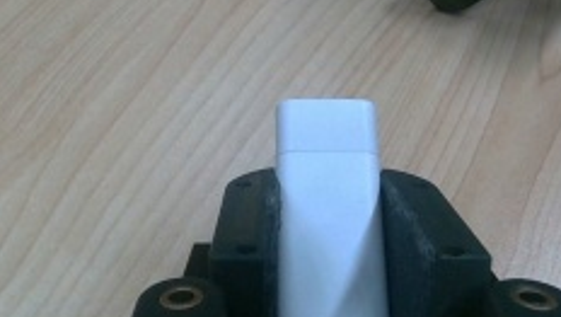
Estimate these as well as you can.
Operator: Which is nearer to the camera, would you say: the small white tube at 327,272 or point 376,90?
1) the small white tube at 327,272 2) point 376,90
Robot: 1
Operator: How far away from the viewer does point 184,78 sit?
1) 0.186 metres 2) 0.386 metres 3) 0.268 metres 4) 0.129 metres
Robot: 1
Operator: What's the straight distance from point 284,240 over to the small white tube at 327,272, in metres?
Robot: 0.010 metres
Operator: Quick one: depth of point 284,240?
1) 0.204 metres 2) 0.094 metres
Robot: 2
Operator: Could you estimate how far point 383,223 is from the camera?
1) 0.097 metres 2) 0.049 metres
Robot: 1
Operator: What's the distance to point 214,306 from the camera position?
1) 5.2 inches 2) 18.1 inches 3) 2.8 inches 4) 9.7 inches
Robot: 3
